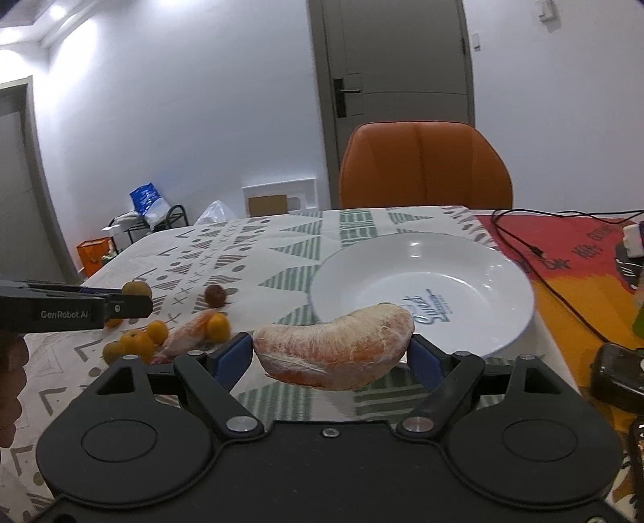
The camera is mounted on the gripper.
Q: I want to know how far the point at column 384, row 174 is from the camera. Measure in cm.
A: Around 73.9 centimeters.
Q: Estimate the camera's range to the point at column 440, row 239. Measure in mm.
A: I'd estimate 330 millimeters.
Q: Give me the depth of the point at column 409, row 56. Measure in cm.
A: 133.1 centimeters, roughly.
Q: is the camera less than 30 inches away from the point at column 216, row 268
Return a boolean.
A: true
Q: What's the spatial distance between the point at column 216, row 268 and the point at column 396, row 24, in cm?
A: The distance is about 167.4 centimeters.
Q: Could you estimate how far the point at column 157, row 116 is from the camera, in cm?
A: It's about 157.5 centimeters away.
